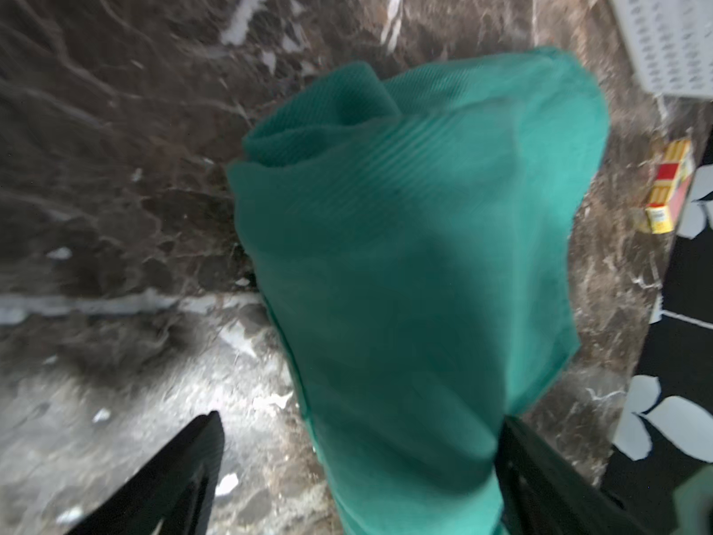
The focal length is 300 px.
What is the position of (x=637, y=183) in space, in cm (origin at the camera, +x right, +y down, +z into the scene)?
(34.4, -9.6, 35.5)

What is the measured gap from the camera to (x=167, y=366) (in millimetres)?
116

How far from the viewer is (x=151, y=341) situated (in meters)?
0.112

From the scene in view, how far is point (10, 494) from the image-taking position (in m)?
0.099

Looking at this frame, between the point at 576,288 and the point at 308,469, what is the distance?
1.008 feet

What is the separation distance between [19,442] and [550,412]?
0.405 m

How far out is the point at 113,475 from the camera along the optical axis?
0.370 ft

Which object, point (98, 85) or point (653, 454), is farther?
point (653, 454)

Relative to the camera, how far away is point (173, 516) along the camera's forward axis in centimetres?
8.1

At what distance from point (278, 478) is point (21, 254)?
0.435ft

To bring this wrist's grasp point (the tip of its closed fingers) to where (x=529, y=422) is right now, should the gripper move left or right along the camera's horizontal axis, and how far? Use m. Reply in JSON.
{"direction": "right", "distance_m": 0.172}

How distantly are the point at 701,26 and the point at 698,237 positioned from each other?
49.1cm

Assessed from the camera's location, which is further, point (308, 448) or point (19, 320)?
point (308, 448)

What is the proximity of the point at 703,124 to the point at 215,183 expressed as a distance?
2.459ft

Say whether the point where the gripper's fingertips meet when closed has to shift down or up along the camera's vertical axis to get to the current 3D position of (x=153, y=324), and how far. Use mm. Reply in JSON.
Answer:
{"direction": "up", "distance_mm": 29}

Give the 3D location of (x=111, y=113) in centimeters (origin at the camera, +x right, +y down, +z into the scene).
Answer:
(-7.7, -4.5, 9.5)

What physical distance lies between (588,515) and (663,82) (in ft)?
1.213

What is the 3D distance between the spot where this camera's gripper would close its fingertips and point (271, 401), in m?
0.062

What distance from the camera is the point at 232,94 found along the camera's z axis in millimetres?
112

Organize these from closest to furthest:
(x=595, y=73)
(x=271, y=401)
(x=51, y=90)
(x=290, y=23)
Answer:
(x=51, y=90)
(x=290, y=23)
(x=271, y=401)
(x=595, y=73)

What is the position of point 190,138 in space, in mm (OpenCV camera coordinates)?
(-59, -43, 107)

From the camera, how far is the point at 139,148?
10.0 centimetres

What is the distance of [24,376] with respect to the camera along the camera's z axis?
95mm

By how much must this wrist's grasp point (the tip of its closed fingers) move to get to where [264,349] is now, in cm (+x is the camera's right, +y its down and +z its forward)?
(-4.3, -1.5, 3.9)

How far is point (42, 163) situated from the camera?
89 millimetres

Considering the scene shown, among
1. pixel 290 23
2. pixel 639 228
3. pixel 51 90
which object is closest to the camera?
pixel 51 90

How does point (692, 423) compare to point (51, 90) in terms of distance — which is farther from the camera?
point (692, 423)
